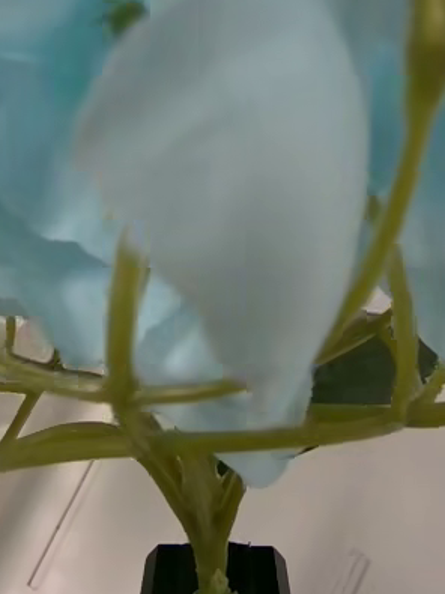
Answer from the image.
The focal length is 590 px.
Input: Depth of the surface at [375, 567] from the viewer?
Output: roughly 21.9 centimeters
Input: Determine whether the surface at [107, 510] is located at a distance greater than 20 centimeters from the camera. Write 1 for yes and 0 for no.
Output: 1
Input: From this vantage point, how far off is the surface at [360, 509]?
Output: roughly 22.3 centimeters
